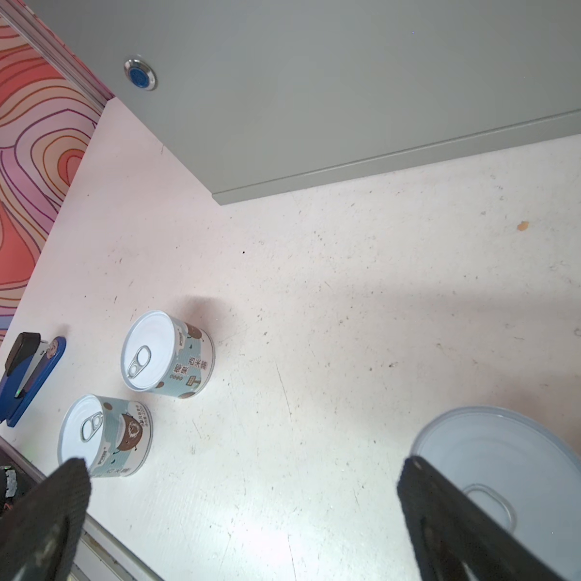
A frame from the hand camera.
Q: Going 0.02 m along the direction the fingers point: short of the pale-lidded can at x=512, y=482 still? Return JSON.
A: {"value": true}
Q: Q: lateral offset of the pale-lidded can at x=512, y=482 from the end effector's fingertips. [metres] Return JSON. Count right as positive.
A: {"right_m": 0.13}
